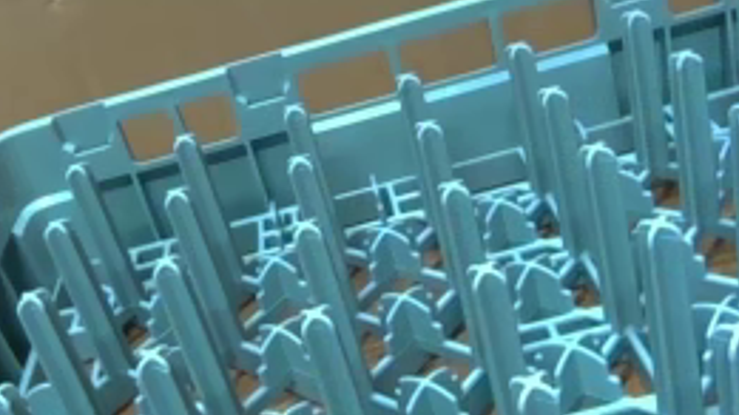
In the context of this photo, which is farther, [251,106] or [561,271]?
[251,106]

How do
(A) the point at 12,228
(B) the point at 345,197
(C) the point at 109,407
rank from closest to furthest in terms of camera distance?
(C) the point at 109,407 < (A) the point at 12,228 < (B) the point at 345,197

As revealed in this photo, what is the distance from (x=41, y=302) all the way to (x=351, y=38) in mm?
197

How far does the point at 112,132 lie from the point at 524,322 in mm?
226

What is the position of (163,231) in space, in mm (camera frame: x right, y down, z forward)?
(-113, 13, 497)

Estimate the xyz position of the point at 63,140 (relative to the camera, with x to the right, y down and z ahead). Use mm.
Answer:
(-160, -35, 468)

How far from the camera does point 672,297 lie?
0.996 ft

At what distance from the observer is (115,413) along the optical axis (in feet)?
1.365

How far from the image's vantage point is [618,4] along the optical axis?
462 millimetres

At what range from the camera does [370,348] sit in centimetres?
41.5

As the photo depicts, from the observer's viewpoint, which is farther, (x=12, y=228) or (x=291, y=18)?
(x=291, y=18)

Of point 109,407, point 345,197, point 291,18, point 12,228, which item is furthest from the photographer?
point 291,18

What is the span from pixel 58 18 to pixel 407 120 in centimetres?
25.8

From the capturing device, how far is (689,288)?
303 millimetres

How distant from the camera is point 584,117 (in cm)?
48.6

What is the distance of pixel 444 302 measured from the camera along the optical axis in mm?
412

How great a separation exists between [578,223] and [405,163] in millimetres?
101

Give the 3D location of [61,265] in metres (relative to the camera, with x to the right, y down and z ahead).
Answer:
(-0.149, 0.028, 0.435)

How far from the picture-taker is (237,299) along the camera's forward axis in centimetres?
46.9

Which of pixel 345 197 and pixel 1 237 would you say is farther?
pixel 345 197

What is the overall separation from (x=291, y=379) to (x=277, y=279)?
6.8 cm

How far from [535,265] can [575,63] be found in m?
0.121

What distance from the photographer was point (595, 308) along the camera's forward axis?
402mm
